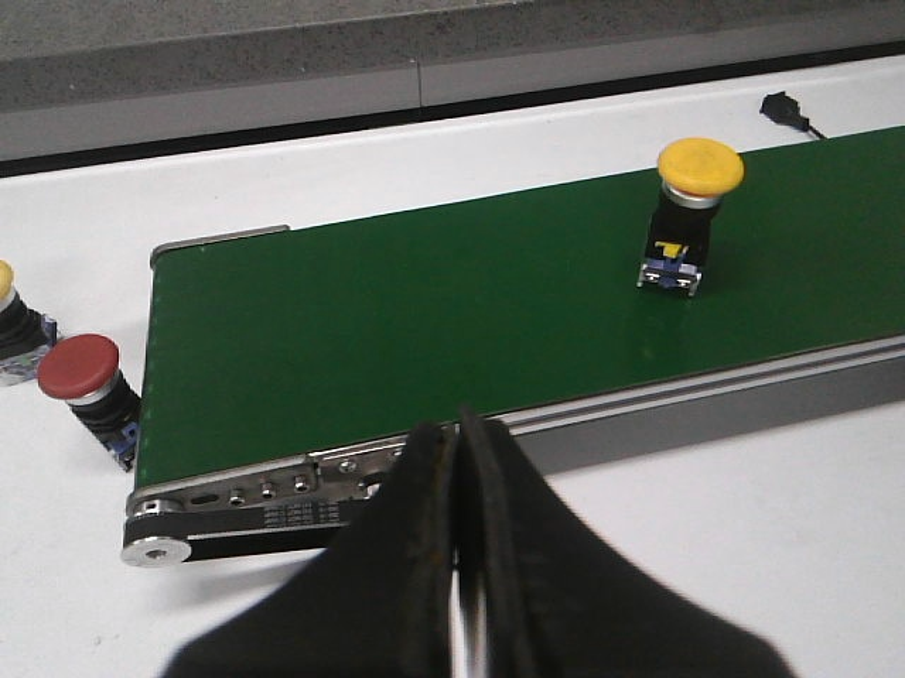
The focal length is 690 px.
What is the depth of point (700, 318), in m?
0.352
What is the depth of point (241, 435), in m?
0.318
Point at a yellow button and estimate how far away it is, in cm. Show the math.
Pixel: (696, 165)
Edge pixels: (658, 166), (743, 166)
Span in the image = 743 - 658 = 85 px
Actual span: about 3.6 cm
Distance = focal length * actual span / span in the image = 690 * 3.6 / 85 = 29.2 cm
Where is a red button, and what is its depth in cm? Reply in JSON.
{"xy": [82, 360], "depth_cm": 34.4}
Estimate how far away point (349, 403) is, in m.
0.328
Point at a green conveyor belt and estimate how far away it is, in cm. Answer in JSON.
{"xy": [334, 335], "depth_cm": 35.5}
